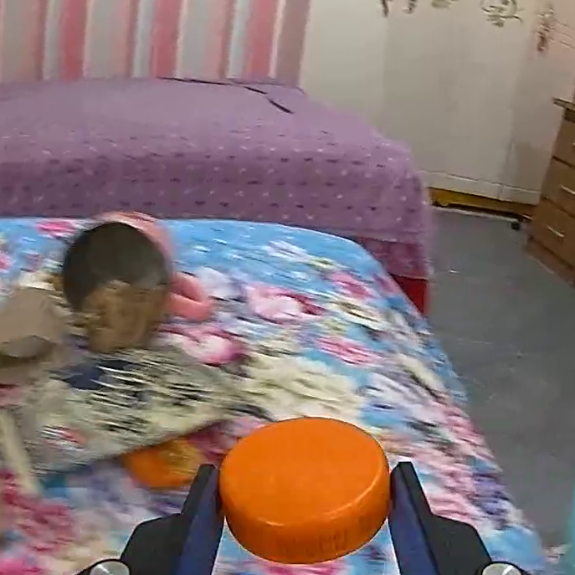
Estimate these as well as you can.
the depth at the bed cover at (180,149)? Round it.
95cm.
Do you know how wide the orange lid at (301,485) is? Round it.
4cm.
